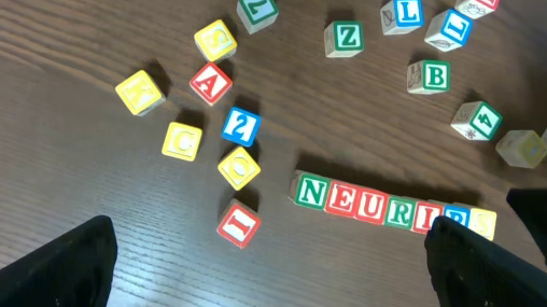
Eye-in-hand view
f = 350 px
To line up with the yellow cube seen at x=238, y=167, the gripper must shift left.
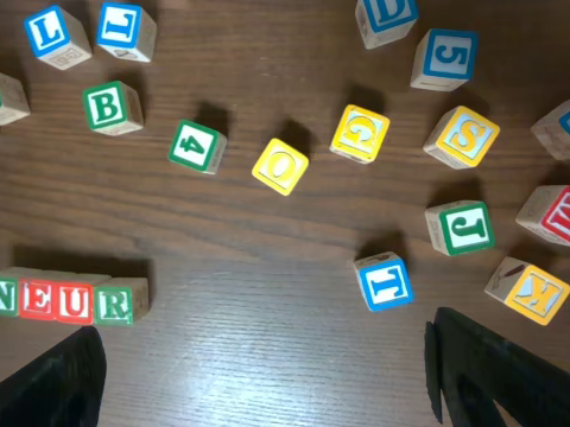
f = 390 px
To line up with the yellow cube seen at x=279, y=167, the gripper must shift right.
